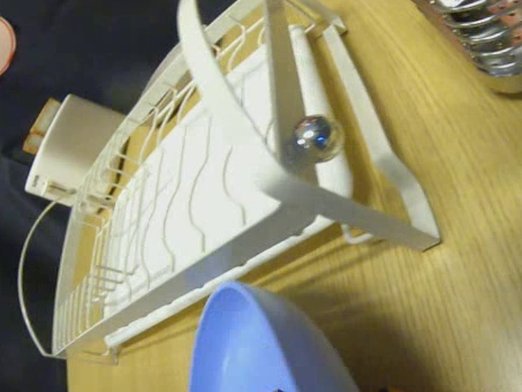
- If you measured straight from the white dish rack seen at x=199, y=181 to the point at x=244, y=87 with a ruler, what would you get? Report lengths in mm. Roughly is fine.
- 110mm
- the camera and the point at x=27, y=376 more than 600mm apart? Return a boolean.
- true
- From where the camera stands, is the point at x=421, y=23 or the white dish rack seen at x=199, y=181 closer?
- the point at x=421, y=23
